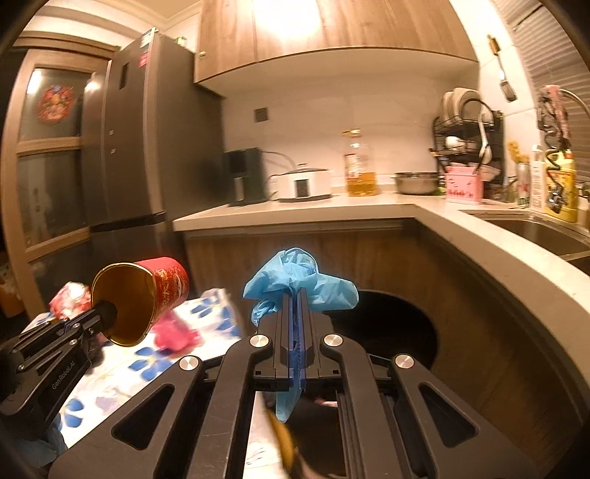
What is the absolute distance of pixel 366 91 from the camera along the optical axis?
1.079 m

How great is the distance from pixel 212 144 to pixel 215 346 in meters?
1.191

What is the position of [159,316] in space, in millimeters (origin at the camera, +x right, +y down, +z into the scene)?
(-94, 53, 134)

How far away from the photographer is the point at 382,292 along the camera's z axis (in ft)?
1.079

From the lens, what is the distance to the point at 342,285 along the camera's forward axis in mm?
126

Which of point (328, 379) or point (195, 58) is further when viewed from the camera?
point (195, 58)

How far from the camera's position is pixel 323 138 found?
3.991 ft

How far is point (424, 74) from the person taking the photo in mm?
911

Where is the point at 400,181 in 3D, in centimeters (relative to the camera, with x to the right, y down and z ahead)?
(53.0, -29.5, 101.6)

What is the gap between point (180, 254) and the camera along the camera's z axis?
94.9 cm

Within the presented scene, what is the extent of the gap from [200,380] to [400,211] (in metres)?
0.763

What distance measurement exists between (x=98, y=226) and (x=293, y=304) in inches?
53.30

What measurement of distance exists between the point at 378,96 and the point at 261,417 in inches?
57.67

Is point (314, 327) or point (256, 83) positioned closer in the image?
point (314, 327)

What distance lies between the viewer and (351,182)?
1.049 meters

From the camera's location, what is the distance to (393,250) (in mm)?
762

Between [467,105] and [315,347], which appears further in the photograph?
[467,105]
